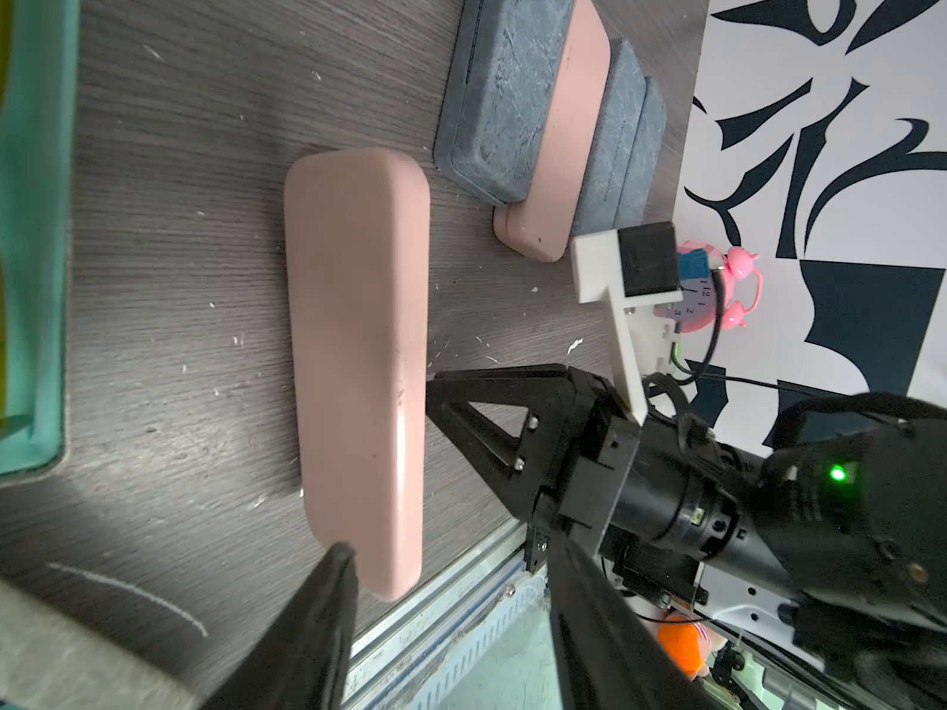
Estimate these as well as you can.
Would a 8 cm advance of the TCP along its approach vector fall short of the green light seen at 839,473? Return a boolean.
false

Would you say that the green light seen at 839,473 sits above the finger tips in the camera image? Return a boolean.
true

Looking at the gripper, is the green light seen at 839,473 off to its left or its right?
right

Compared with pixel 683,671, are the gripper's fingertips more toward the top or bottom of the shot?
top

